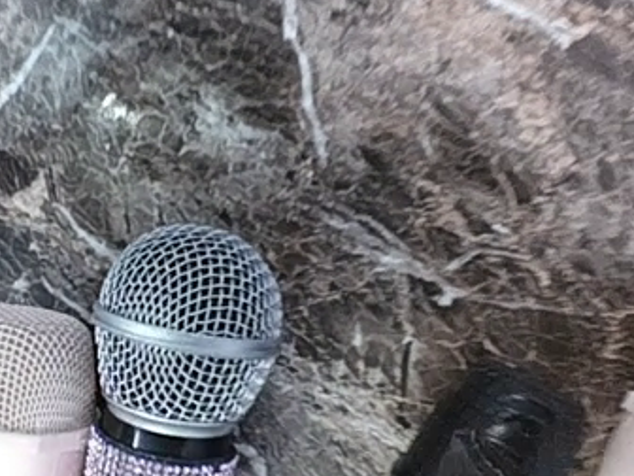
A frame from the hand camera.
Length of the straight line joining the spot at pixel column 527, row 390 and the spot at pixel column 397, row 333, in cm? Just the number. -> 5
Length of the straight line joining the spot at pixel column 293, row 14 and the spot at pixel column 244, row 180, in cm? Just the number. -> 6
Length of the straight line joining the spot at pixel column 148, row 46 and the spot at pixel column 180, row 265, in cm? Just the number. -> 9
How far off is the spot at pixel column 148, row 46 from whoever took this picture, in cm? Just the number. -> 20
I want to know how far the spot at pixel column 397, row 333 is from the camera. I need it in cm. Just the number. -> 19
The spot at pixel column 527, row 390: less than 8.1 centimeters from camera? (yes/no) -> No
